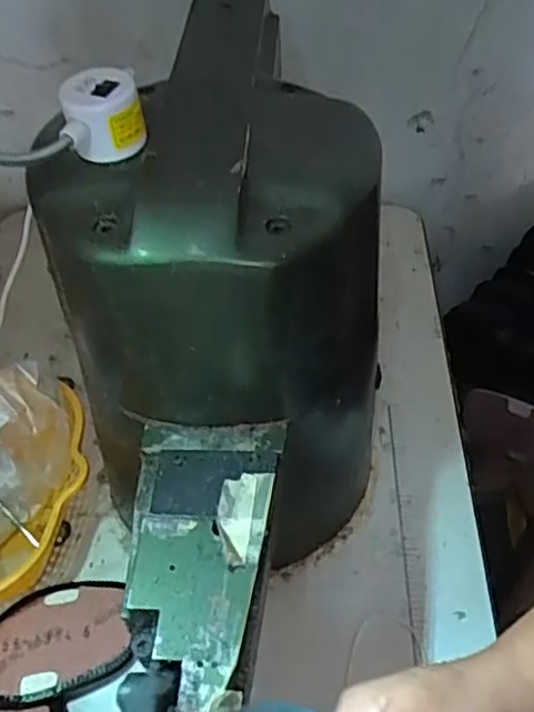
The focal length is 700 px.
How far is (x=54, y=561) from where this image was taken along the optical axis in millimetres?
575

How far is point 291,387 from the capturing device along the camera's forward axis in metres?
0.42

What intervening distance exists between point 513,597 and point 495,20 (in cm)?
79.1

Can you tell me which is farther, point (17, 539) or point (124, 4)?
point (124, 4)

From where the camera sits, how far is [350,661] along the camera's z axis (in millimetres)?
512

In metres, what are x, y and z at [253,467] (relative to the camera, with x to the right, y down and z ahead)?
(-0.008, 0.065, 0.410)

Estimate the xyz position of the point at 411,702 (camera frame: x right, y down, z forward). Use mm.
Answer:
(63, 150, 301)

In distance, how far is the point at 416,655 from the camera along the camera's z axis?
0.51 metres

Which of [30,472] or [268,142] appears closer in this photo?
[268,142]

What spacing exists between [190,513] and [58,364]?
0.36m

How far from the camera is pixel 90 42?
710mm

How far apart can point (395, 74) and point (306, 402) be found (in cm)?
54.2

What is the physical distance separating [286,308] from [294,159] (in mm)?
80

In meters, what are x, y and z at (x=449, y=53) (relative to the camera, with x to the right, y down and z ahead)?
(0.197, -0.327, 0.764)

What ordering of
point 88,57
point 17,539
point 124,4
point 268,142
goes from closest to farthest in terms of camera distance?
1. point 268,142
2. point 17,539
3. point 124,4
4. point 88,57

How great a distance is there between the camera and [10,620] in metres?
0.52

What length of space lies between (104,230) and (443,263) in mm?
681

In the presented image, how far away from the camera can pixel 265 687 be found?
50.3 centimetres

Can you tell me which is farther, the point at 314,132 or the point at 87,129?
the point at 314,132

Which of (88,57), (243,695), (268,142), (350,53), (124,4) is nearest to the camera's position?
(243,695)

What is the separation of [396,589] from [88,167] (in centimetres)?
38.4

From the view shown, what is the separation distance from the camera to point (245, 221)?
35.4 cm

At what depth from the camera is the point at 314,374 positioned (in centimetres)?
42.1
